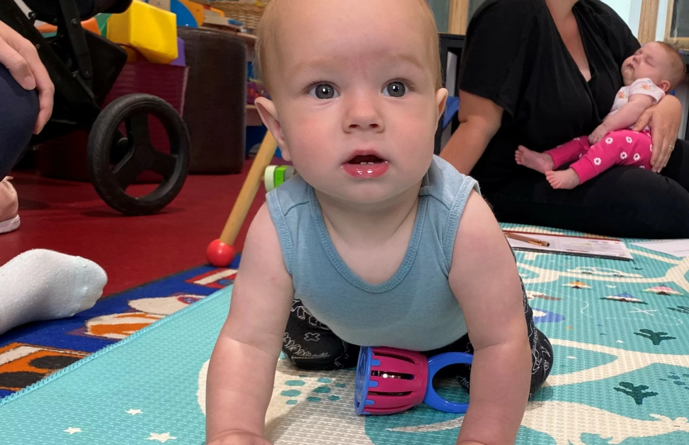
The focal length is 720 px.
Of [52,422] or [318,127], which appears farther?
[52,422]

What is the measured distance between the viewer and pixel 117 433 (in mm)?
597

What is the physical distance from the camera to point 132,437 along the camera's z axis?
591mm

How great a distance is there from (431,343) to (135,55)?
1.85 m

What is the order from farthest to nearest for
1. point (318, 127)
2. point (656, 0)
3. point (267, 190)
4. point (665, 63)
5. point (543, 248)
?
point (656, 0) → point (665, 63) → point (543, 248) → point (267, 190) → point (318, 127)

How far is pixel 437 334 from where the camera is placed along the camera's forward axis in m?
0.65

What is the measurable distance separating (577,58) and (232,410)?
4.68ft

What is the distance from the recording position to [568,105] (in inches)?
62.1

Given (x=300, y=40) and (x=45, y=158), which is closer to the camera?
(x=300, y=40)

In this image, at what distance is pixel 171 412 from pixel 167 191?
120 cm

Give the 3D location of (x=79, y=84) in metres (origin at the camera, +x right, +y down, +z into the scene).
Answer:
(-0.56, -0.29, 1.56)

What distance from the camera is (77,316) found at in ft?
3.20

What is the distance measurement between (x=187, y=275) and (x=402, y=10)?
0.80 metres

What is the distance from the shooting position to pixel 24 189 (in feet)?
6.95

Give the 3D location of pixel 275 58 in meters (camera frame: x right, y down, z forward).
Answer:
(-0.05, -0.12, 0.55)

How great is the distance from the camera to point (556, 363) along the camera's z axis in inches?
31.4

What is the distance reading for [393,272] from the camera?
0.58 metres

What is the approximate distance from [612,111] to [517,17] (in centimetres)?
36

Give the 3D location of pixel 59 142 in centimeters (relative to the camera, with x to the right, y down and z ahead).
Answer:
(-92, -26, 239)

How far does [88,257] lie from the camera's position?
51.6 inches

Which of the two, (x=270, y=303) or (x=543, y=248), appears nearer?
(x=270, y=303)

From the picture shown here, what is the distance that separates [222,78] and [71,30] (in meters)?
1.32

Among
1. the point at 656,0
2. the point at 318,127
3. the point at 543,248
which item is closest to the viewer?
the point at 318,127
